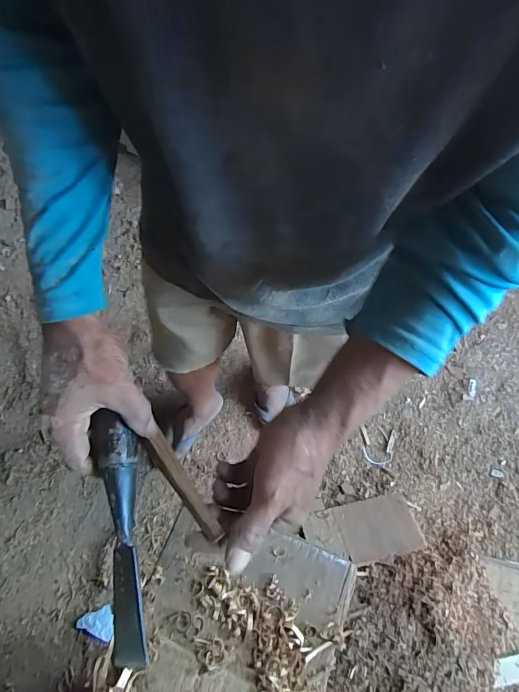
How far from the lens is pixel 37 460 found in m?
1.115

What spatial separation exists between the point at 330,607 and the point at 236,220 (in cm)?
40.1

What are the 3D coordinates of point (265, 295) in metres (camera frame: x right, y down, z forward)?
(0.007, -0.056, 0.457)

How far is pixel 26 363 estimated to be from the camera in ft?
4.036

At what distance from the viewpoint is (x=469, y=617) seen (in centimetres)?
92.5

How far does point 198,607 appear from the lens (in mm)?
424

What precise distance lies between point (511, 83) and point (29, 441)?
1272 millimetres

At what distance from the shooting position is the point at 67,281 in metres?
0.326

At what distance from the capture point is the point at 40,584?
101.3 cm

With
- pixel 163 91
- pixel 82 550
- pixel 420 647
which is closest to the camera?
pixel 163 91

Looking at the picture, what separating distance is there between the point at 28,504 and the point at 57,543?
0.421 feet

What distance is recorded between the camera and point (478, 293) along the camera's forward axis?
0.980 feet

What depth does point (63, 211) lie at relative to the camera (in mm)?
325

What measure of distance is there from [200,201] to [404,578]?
0.987m

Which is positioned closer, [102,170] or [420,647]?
[102,170]

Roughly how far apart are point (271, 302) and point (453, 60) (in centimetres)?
30.9

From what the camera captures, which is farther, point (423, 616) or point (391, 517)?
point (391, 517)

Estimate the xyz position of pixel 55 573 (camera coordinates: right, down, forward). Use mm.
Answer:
(-508, 566, 1023)

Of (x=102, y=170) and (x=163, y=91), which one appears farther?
(x=102, y=170)

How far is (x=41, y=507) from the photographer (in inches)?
42.28

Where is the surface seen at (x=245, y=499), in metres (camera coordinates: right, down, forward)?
(-0.014, 0.145, 0.388)

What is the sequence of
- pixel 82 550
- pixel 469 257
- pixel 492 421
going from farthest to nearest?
pixel 492 421
pixel 82 550
pixel 469 257
